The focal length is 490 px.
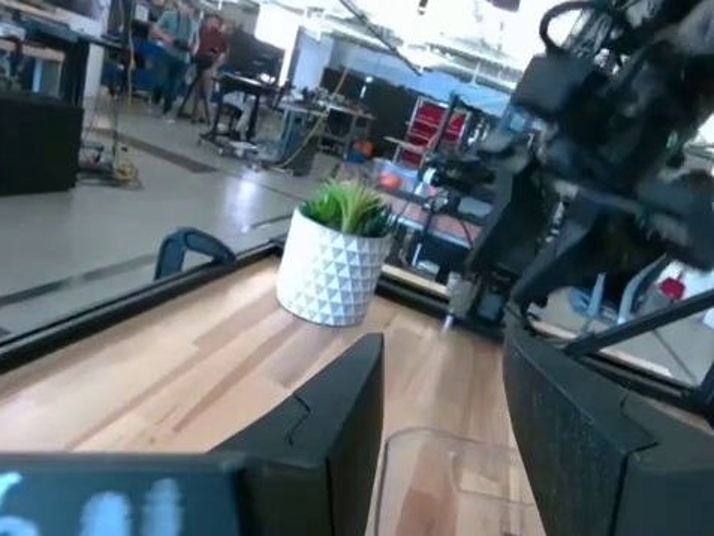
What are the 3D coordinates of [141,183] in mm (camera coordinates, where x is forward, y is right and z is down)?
(4283, -1803, -712)

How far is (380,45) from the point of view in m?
4.811

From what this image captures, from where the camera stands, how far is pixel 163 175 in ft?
15.359

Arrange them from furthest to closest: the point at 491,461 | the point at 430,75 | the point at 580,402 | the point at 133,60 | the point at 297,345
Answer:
the point at 133,60, the point at 430,75, the point at 297,345, the point at 491,461, the point at 580,402

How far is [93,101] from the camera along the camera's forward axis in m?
4.894

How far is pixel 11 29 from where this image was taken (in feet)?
11.061

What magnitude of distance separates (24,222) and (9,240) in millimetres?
312

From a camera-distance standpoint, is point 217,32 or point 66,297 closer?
point 66,297

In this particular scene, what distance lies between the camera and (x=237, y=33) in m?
5.210

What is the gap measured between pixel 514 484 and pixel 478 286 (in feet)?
1.259

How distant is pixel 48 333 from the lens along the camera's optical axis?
43.7 centimetres

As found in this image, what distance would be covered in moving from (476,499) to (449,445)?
6.8cm

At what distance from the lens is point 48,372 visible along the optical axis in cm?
41.6

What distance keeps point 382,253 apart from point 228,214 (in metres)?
3.731

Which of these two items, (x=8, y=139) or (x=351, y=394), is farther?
(x=8, y=139)

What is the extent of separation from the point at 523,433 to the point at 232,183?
5302mm

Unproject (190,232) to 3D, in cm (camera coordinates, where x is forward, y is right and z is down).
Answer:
(68.9, -22.5, -4.8)

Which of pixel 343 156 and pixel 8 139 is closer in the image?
pixel 8 139

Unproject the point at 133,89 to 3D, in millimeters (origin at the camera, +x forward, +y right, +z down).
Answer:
(5275, -2297, -1857)

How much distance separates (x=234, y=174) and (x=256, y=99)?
83.5 centimetres

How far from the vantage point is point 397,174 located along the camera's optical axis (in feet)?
6.754

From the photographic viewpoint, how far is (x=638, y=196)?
240mm

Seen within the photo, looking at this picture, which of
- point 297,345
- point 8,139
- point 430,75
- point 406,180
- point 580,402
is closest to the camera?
point 580,402
